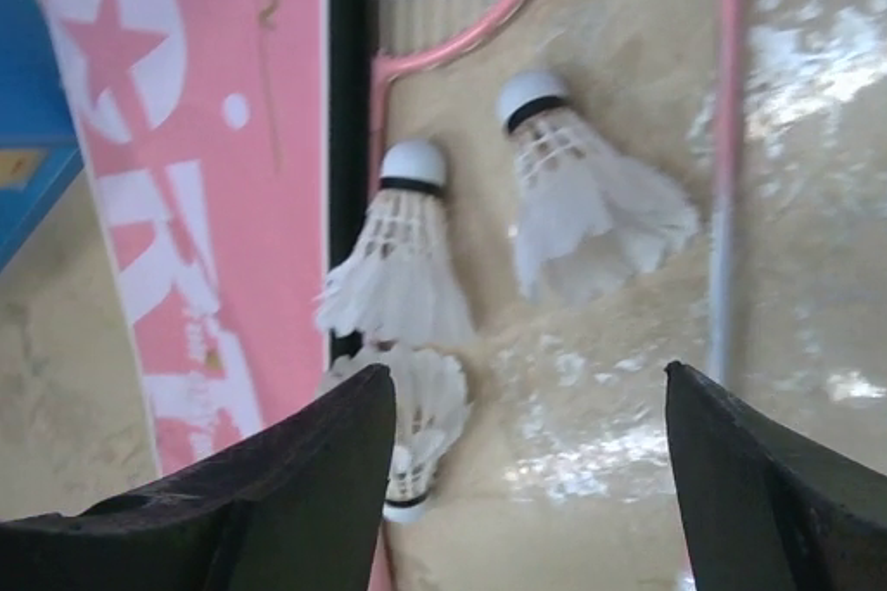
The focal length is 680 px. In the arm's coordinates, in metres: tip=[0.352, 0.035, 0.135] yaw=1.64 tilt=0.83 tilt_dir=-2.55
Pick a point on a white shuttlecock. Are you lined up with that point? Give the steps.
White shuttlecock: pixel (393, 291)
Spot straight below the gripper: (686, 294)
Offset right in the picture ≈ -0.099 m
Offset up in the picture ≈ 0.000 m
Picture right, in the arm's axes = (cos(yaw), sin(yaw)) = (cos(1.64), sin(1.64)) = (-0.069, 0.998)
Picture up, in the arm's axes = (-sin(yaw), cos(yaw)) = (-0.998, -0.069)
Move = offset right · picture right + offset up · picture up = -0.099 · (-0.069, 0.998) + 0.000 · (-0.998, -0.069) = (0.007, -0.099) m
New position = tip + move = (0.352, 0.035) + (0.007, -0.099) = (0.359, -0.064) m
Length of the move = √(0.007² + (-0.099)²) = 0.099 m
Lined up (within 0.02 m)? 0.099 ≥ 0.02, so no
